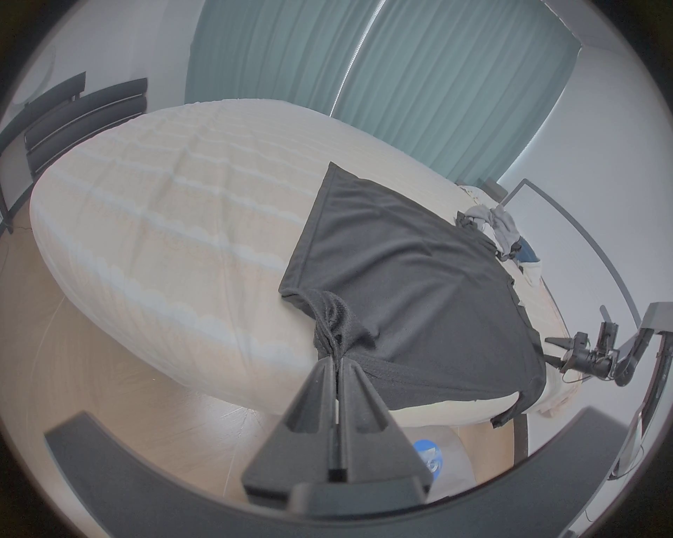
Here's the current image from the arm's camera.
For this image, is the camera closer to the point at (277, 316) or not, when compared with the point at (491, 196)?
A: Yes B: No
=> A: Yes
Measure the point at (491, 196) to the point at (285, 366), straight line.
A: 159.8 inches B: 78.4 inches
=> B: 78.4 inches
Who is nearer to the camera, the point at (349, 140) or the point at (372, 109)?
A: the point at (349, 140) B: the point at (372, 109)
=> A: the point at (349, 140)
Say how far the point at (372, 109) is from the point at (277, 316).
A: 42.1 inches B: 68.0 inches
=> B: 68.0 inches
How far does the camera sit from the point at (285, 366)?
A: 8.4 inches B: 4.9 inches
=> B: 4.9 inches
